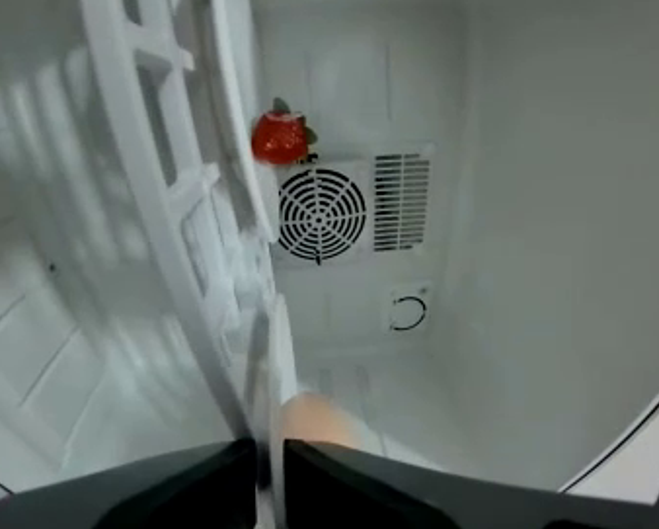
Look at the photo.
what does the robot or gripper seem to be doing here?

it seems to be putting something into or taking something out of a small fridge-like compartment.

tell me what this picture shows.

it shows the inside of a white, fridge-like compartment with its door open, seen from just behind a dark gripper.

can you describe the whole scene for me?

a dark gripper reaches toward a white compartment with a round fan grille, a slatted vent and a small round dial or knob on its back wall. a shiny red fruit-like thing with green leaves sits near the grille, and an open door with white racks is on the left. something smooth and pale tan is partly visible by the gripper tips.

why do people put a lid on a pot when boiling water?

the lid traps heat and steam, so the water boils faster.

the depth at the small red fruit at column 277, row 133? Give it in mm.

161

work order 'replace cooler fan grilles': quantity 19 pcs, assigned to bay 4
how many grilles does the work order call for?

19 pcs

